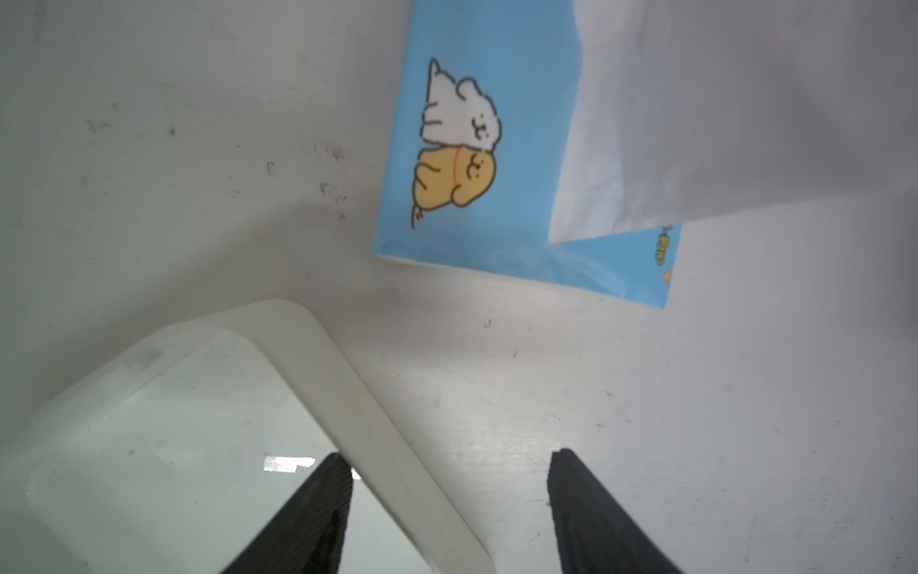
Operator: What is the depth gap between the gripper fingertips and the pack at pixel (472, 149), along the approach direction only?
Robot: 27 millimetres from the fingertips.
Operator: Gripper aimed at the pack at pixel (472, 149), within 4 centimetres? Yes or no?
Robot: No.
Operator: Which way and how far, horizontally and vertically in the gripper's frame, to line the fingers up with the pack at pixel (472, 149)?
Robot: You'd move 5 millimetres to the right and 79 millimetres up.
